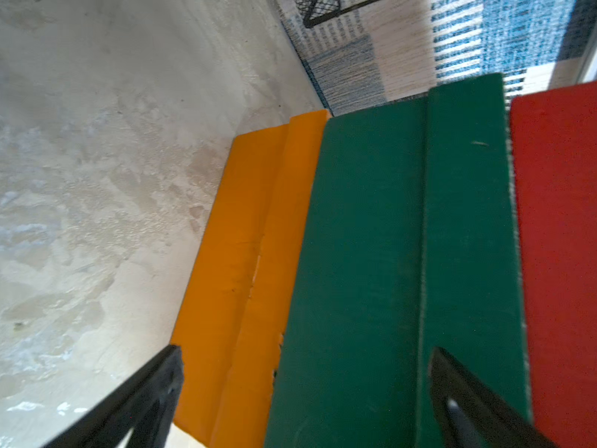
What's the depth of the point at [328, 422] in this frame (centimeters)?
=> 13.4 centimeters
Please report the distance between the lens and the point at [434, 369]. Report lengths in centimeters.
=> 9.2 centimeters
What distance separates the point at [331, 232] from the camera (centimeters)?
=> 17.2 centimeters
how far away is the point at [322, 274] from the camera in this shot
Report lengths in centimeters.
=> 16.5 centimeters
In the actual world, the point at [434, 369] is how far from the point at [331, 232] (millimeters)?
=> 96 millimeters
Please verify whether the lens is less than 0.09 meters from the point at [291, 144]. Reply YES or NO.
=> NO
